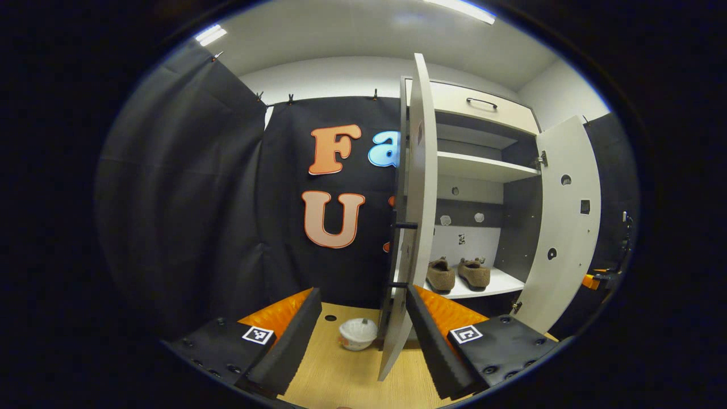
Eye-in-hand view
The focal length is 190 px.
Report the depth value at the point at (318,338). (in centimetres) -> 50.7 centimetres.
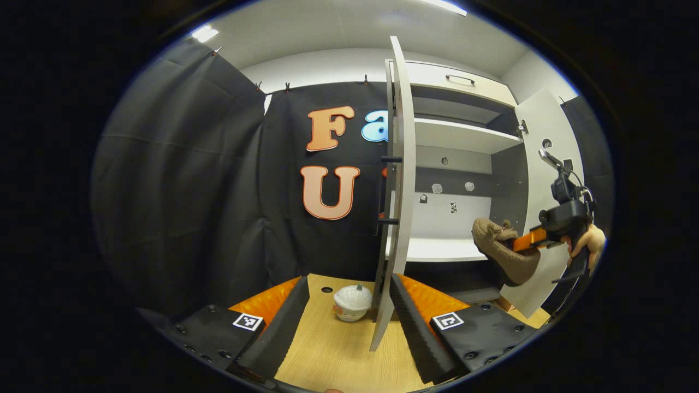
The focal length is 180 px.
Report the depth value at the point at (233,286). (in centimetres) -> 61.8 centimetres.
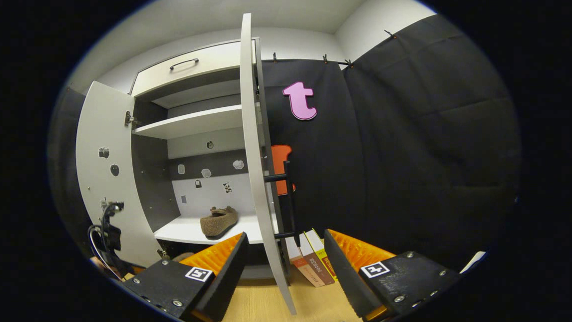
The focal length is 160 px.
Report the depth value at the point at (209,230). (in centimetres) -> 44.2 centimetres.
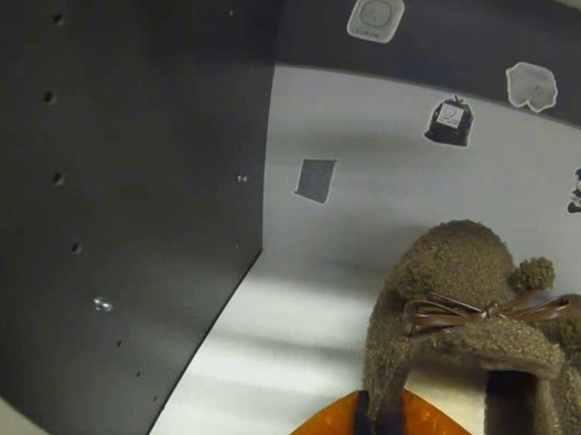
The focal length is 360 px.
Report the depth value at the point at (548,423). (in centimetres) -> 9.1 centimetres.
